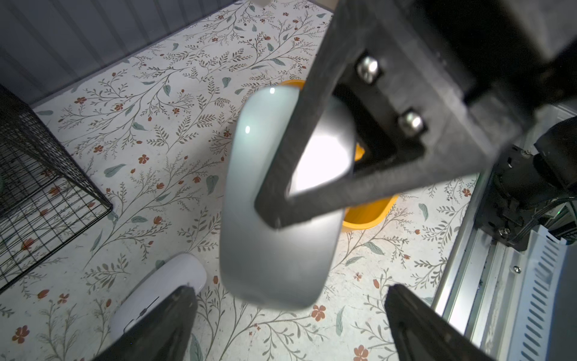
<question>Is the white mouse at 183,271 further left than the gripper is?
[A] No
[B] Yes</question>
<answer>B</answer>
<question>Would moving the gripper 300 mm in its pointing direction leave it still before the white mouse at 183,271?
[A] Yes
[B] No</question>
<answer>B</answer>
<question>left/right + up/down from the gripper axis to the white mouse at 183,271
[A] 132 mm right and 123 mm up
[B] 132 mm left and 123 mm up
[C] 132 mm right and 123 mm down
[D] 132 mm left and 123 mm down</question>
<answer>D</answer>
